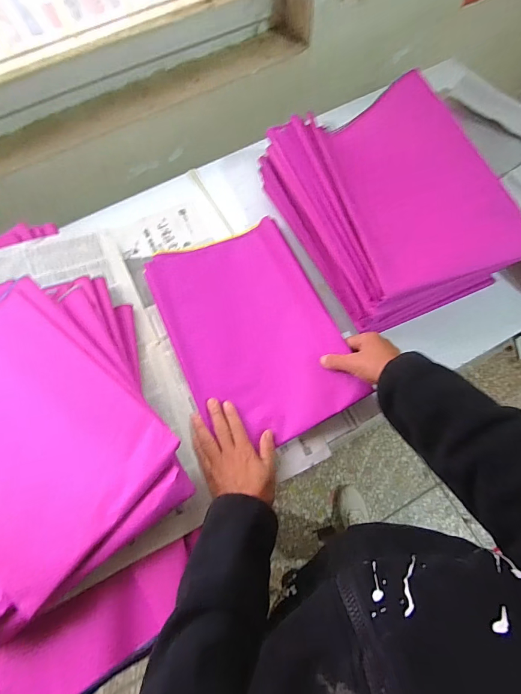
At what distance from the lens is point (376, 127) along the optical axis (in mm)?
558

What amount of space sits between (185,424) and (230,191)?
1.491 ft

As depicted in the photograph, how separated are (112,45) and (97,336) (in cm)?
50.4

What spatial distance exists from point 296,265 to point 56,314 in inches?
14.88

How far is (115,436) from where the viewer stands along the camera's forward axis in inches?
17.90

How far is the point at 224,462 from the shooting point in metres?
0.49

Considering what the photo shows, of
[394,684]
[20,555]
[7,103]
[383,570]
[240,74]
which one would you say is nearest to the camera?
[394,684]

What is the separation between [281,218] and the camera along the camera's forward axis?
66.0 cm

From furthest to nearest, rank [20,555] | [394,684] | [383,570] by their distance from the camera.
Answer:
[20,555]
[383,570]
[394,684]

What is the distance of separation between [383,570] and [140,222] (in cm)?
66.0

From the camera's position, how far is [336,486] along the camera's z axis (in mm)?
1298

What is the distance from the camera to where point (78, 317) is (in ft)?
1.73

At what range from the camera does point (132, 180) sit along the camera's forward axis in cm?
73.6

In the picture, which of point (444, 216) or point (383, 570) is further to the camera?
point (444, 216)

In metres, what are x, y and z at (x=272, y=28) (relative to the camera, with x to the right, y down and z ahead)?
(0.025, -0.645, 0.721)

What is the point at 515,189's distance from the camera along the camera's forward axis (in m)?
0.67

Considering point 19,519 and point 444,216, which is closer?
point 19,519

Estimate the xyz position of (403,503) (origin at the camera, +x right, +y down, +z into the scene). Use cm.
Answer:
(50.2, 54.8, 124.9)

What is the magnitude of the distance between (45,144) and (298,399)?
0.63 m

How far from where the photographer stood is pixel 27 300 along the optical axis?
524 millimetres

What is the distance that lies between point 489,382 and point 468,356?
101.5cm

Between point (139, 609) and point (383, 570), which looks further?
point (139, 609)

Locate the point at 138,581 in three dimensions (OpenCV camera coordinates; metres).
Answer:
(-0.145, 0.279, 0.424)
